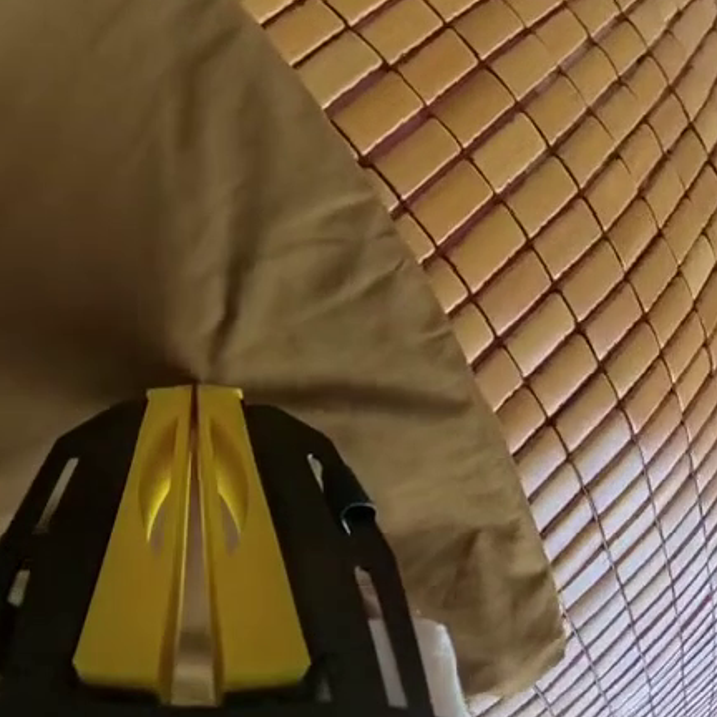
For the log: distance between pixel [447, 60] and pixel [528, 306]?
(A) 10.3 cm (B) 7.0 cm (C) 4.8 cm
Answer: (A)
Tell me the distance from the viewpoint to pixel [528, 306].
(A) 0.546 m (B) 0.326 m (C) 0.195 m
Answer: (C)
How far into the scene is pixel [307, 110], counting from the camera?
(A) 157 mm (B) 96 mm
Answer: (A)
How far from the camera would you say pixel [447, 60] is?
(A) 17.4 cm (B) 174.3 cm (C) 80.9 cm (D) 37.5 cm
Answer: (A)
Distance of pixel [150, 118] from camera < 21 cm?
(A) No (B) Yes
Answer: (B)
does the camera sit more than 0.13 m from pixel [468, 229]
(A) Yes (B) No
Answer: (A)
